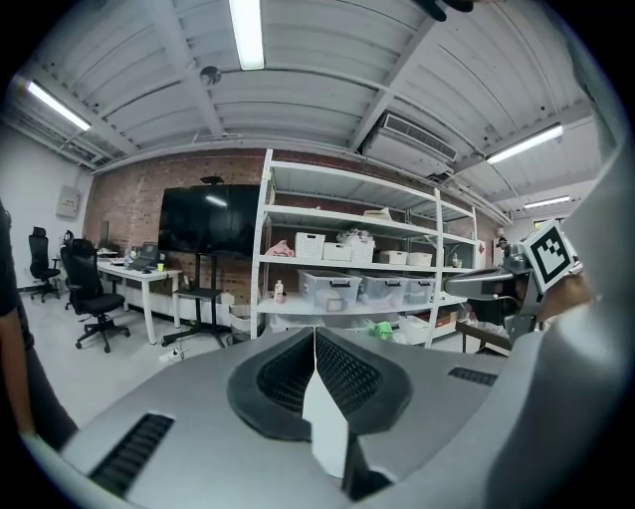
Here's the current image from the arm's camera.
Prompt: At what distance from the camera does the point at (202, 248) appear?
Response: 1.31 m

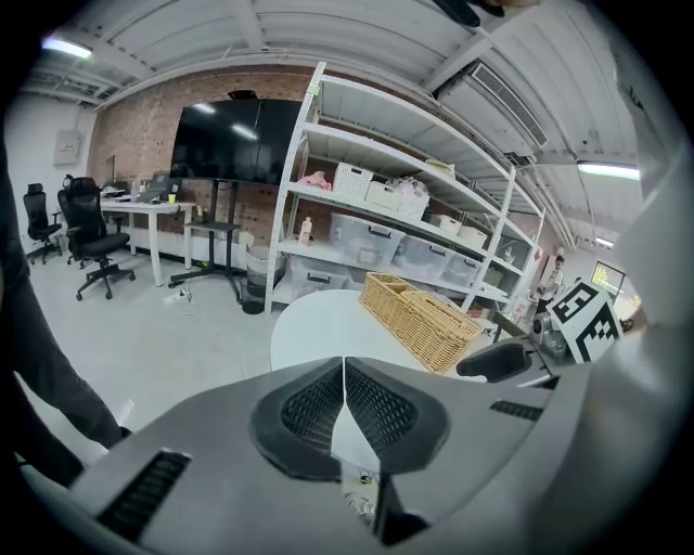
Prompt: At what distance from the camera does the point at (215, 297) appear?
Response: 1.28 m

